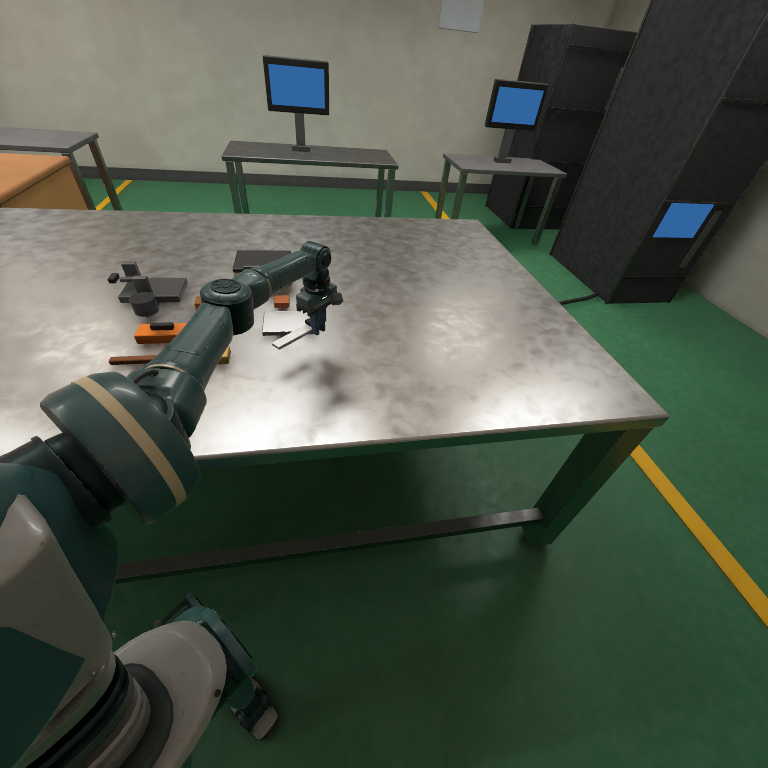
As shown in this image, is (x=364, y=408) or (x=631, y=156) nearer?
(x=364, y=408)

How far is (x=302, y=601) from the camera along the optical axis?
136.9 cm

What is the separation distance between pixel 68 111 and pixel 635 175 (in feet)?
19.04

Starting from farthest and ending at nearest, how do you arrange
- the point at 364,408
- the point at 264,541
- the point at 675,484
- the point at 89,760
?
the point at 675,484 > the point at 264,541 > the point at 364,408 > the point at 89,760

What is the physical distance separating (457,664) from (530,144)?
185.24 inches

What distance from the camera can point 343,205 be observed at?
182.05 inches

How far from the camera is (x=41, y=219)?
1.60 m

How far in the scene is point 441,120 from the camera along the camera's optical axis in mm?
4821

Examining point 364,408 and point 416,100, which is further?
point 416,100

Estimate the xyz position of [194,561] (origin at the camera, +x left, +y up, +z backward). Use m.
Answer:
(0.630, -0.590, -1.233)

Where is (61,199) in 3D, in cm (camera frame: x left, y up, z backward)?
(223.0, 127.6, -256.6)

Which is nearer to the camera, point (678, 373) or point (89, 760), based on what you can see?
point (89, 760)

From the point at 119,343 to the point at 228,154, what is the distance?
9.105 ft

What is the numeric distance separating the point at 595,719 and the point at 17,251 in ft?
8.49

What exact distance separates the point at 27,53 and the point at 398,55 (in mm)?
3866

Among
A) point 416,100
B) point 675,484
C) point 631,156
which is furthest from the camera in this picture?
point 416,100

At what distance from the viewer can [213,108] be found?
433.8 cm

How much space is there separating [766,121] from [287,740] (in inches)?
164.69

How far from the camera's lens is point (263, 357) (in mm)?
1058

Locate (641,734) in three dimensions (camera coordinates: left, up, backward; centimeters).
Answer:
(-81.5, -111.0, -117.5)

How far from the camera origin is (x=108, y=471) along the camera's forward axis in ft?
1.16

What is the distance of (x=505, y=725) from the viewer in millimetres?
1164

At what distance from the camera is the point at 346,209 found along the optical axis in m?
4.53
